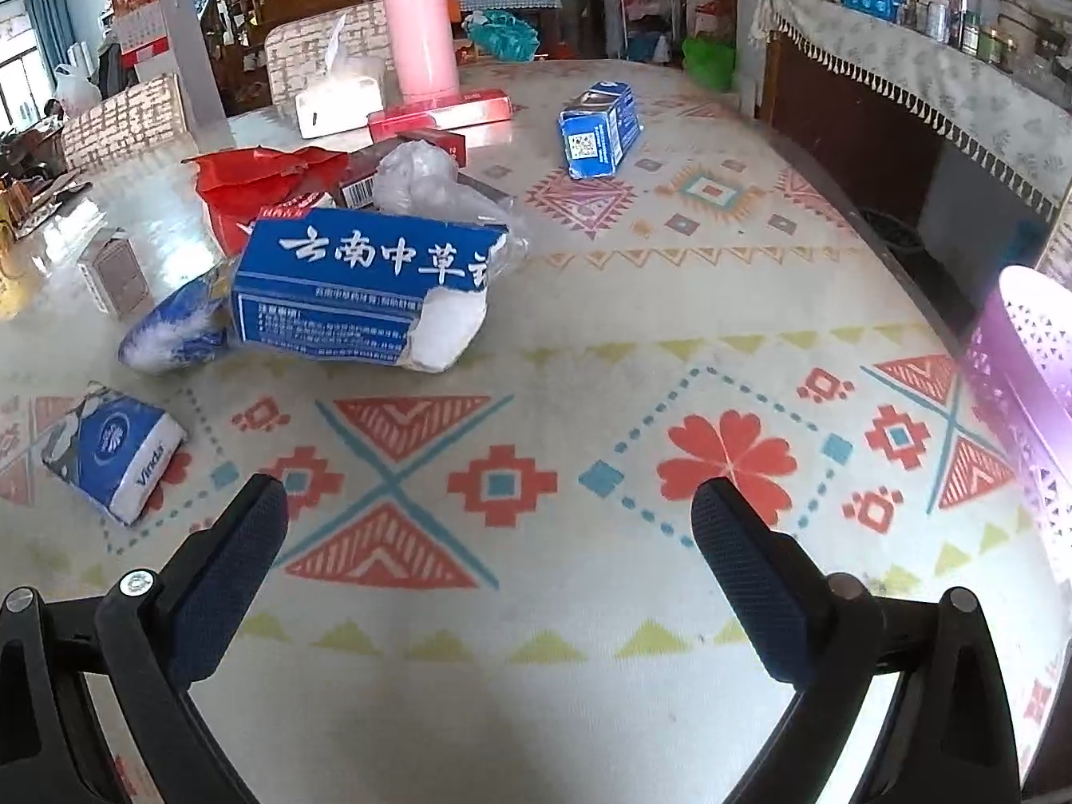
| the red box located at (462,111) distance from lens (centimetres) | 43.0 |
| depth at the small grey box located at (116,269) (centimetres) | 26.7 |
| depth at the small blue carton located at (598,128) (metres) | 0.299 |
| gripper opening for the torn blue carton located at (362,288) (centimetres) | 6.2 |
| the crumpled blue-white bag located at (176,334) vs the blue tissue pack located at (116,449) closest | blue tissue pack |
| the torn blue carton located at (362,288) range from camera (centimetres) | 17.8 |
